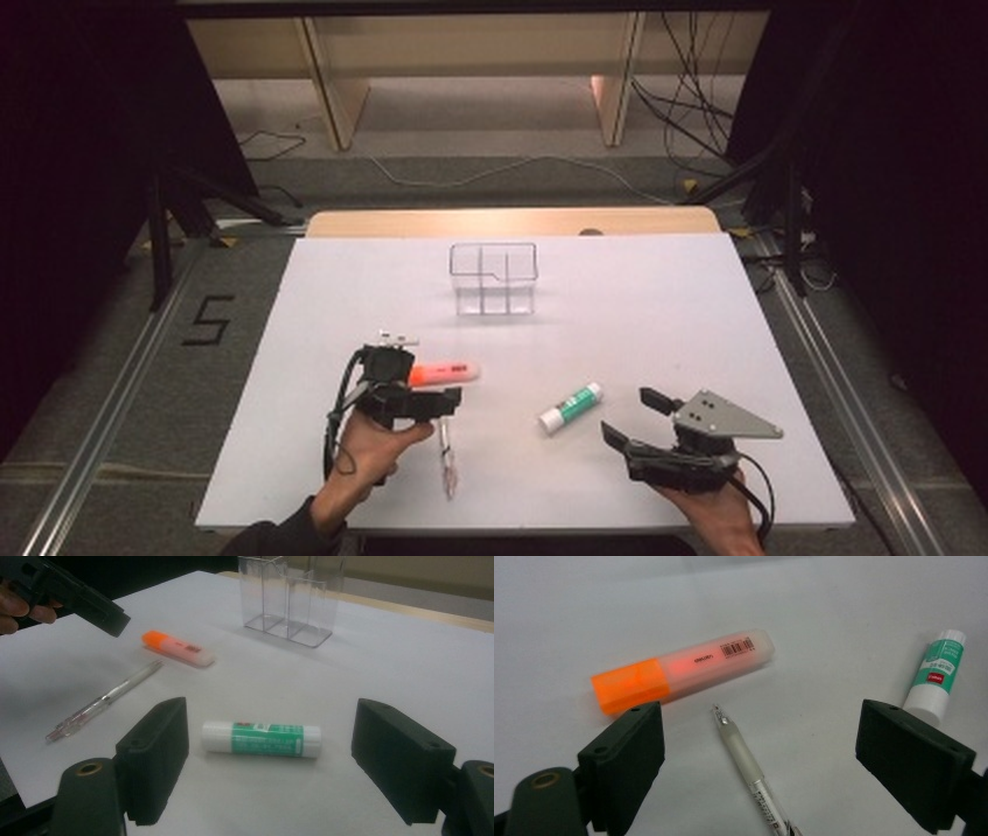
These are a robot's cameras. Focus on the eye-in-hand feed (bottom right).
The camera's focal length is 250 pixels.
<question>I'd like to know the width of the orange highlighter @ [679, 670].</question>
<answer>3.0cm</answer>
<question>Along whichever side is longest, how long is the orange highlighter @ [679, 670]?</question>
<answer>12.0cm</answer>
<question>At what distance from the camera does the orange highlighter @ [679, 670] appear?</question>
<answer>16.1cm</answer>
